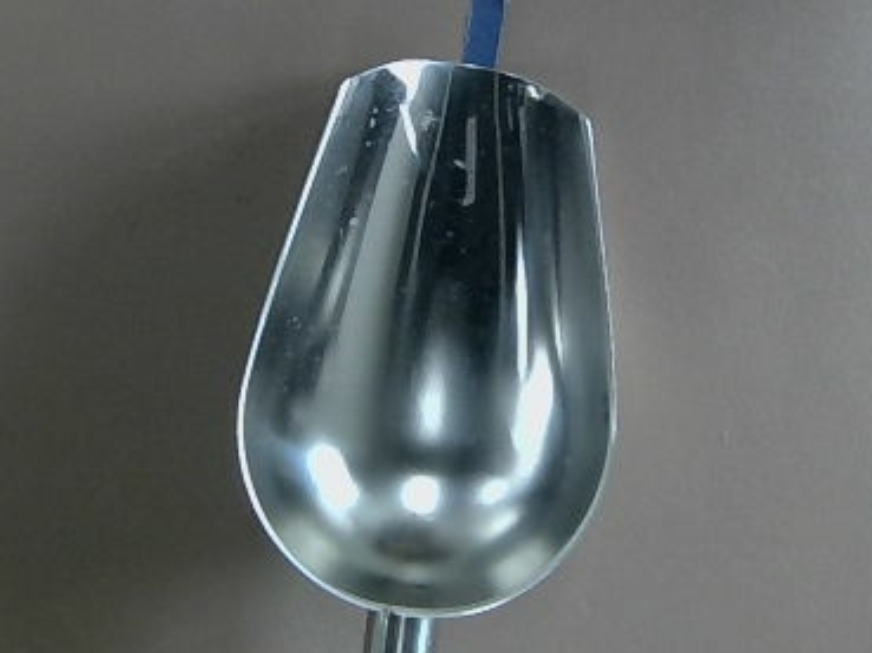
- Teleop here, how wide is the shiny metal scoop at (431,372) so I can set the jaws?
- Looks like 9.8 centimeters.
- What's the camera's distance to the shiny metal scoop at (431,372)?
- About 29.2 centimeters.
